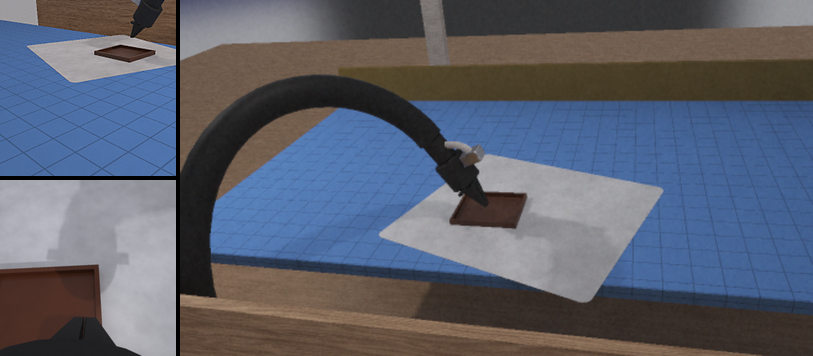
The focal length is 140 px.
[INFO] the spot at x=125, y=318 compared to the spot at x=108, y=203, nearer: The spot at x=125, y=318.
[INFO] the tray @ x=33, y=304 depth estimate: 14.9 centimeters.
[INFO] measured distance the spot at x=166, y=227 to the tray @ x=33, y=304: 19.2 centimeters.
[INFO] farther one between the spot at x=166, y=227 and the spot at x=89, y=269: The spot at x=166, y=227.
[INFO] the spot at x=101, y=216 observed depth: 20.0 centimeters.
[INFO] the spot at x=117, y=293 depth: 15.0 centimeters.
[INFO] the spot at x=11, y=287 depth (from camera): 15.9 centimeters.
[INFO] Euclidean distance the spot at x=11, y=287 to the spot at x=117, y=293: 11.8 centimeters.
